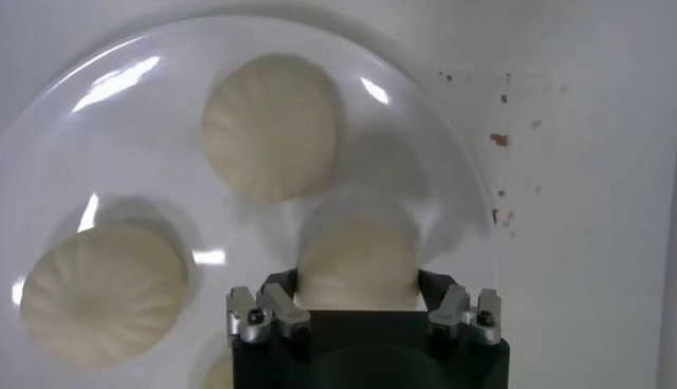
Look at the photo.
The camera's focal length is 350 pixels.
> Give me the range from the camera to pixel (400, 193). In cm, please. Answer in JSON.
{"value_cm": 24.2}
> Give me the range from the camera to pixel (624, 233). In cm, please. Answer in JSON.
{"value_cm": 26.7}
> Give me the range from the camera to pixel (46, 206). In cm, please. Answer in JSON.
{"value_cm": 20.4}
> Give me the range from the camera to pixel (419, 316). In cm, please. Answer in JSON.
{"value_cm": 16.1}
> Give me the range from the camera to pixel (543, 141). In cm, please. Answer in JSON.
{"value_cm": 25.6}
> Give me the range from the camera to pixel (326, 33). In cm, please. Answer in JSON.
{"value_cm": 20.5}
